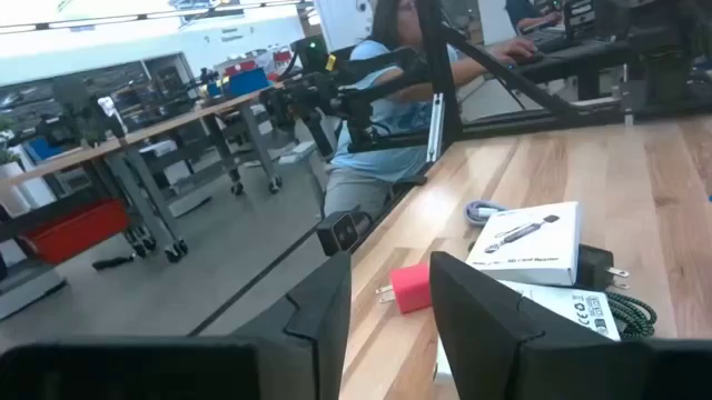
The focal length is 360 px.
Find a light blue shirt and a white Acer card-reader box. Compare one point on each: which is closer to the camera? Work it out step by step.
Light blue shirt: pixel (408, 116), depth ≈ 93.5 cm
White Acer card-reader box: pixel (525, 250), depth ≈ 30.7 cm
Depths: 30.7 < 93.5
Closer to the camera: white Acer card-reader box
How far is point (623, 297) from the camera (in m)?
0.273
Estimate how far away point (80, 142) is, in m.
2.396
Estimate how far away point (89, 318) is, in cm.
226.2
